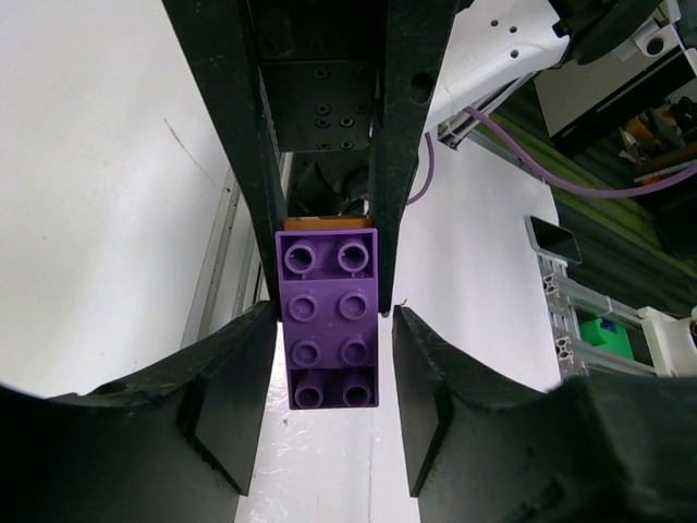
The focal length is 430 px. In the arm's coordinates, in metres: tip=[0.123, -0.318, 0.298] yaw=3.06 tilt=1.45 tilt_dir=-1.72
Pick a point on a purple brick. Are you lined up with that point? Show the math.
Purple brick: pixel (328, 267)
Going straight down, the gripper lands at: (331, 313)
Gap right in the picture ~ -0.010 m
Gap up in the picture ~ 0.008 m
Picture right, in the arm's axes = (cos(yaw), sin(yaw)) = (cos(3.06), sin(3.06)) = (-0.997, 0.082)
Picture up, in the arm's axes = (-sin(yaw), cos(yaw)) = (-0.082, -0.997)
Move = gap right * picture right + gap up * picture up = -0.010 * (-0.997, 0.082) + 0.008 * (-0.082, -0.997) = (0.009, -0.009) m
New position = tip + move = (0.123, -0.318) + (0.009, -0.009) = (0.132, -0.327) m
Length of the move = sqrt(0.009**2 + (-0.009)**2) = 0.013 m
Lined up (within 0.02 m)? 0.013 < 0.02, so yes
